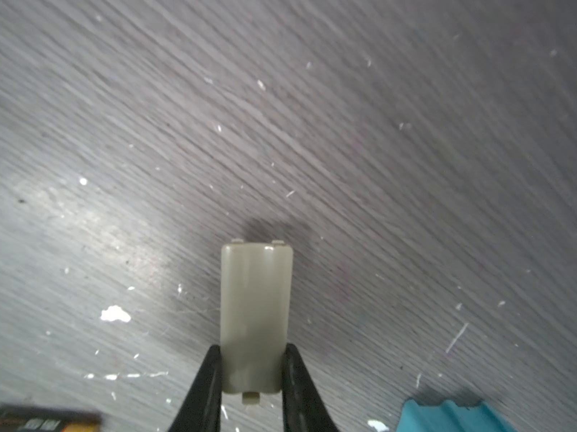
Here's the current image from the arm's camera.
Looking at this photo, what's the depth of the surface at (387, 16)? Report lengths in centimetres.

Estimated at 8.8 centimetres.

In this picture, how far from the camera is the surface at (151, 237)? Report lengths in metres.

I'd say 0.084 metres.

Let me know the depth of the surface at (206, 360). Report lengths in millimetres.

Estimated at 79 millimetres.

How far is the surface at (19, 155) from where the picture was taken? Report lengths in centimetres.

I'd say 6.8 centimetres.

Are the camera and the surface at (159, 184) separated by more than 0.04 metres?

yes

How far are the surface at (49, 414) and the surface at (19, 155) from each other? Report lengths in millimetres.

They're about 103 millimetres apart.

